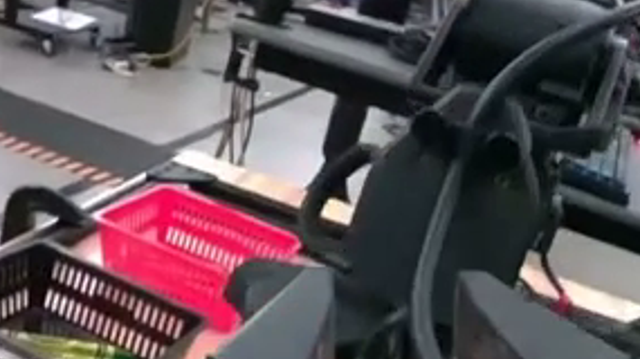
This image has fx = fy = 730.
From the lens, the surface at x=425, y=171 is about 24 cm away.
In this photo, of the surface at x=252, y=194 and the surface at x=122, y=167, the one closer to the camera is the surface at x=252, y=194.
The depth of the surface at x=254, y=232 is 67 cm.
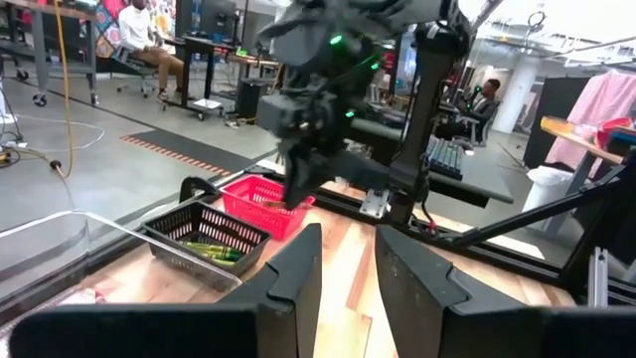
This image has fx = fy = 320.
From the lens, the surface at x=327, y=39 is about 28 cm away.
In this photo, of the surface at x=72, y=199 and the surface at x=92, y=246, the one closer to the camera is the surface at x=92, y=246.
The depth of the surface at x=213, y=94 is 489 cm.
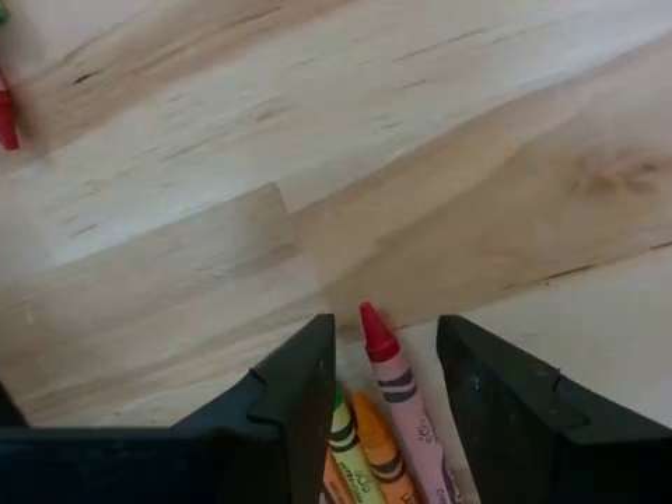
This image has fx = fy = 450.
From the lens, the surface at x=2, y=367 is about 14 cm away.
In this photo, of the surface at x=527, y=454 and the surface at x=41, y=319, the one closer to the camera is the surface at x=527, y=454.
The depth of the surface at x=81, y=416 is 14 cm.
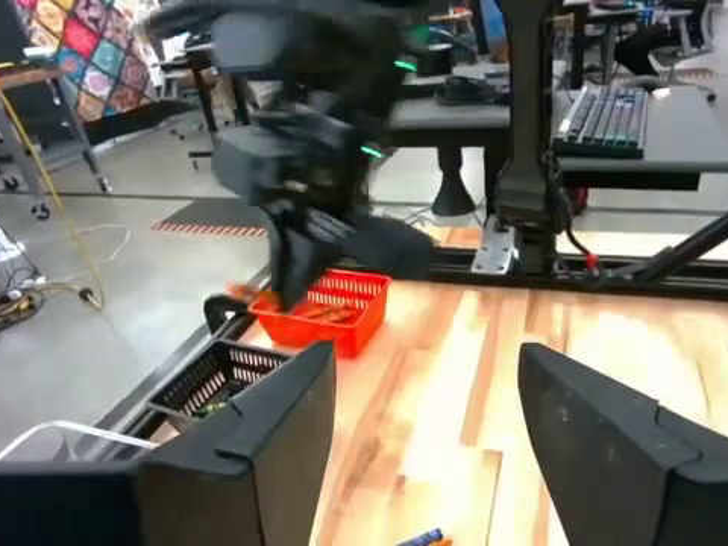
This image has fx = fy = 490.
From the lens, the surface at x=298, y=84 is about 28 cm away.
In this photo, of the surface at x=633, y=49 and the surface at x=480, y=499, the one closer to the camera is the surface at x=480, y=499.
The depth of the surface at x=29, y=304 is 261 cm.
